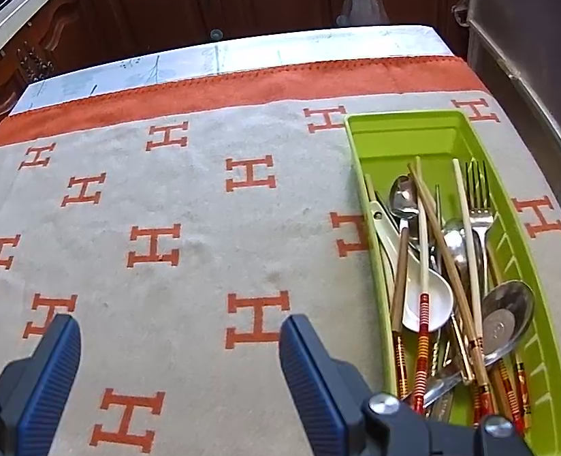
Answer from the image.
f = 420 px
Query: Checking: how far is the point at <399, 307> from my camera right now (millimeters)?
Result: Looks like 269mm.
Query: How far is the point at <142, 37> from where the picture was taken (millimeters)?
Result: About 1083mm from the camera.
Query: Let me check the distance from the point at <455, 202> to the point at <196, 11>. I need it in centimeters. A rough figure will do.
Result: Looks like 98cm.
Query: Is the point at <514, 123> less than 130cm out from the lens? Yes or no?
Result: Yes
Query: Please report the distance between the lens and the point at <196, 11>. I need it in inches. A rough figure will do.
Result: Close to 41in.
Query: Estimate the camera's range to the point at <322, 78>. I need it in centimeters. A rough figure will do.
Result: That's 48cm.
